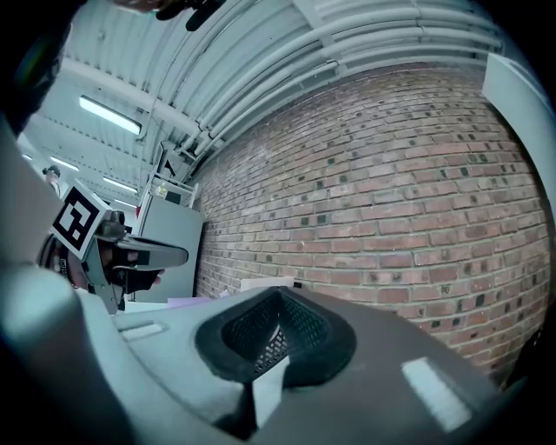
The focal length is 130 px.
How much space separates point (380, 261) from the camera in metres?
0.38

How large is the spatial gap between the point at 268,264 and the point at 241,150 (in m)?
1.17

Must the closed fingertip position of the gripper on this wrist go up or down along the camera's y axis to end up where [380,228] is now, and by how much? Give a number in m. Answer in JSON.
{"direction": "up", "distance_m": 0.030}

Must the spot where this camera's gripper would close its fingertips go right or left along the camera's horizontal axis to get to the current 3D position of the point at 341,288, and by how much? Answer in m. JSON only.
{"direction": "right", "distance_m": 0.239}

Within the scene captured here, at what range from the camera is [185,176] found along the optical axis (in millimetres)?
2130

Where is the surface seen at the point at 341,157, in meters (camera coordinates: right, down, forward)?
(0.304, -0.313, 0.568)

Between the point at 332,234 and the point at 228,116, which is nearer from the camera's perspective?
the point at 332,234

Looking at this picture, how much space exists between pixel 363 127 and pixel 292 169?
46.1cm

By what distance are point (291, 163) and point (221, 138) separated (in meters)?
1.71

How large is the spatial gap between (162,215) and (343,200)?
1259 mm

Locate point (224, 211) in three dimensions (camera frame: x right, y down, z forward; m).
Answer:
(-0.469, -0.087, 1.065)

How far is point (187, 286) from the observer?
935 millimetres

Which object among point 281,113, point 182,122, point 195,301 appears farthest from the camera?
point 182,122

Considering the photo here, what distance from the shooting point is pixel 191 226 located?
1.04 m

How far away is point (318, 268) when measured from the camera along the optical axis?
50.6 centimetres

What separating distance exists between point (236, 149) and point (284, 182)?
3.165 feet

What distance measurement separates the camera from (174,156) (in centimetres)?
169.2

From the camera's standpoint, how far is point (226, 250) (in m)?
0.90

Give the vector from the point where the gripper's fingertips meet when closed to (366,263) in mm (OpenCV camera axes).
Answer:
(317, 97, 302)

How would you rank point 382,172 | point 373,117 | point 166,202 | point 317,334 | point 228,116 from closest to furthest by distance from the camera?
1. point 317,334
2. point 382,172
3. point 373,117
4. point 166,202
5. point 228,116

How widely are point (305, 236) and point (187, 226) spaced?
101.9 centimetres

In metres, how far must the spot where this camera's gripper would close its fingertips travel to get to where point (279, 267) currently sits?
0.54

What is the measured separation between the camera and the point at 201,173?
6.233 feet

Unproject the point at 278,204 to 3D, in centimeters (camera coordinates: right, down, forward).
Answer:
(-0.7, -9.6, 72.7)

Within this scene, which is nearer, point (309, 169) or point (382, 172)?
point (382, 172)

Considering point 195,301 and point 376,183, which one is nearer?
point 376,183

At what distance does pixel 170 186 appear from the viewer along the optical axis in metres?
1.31
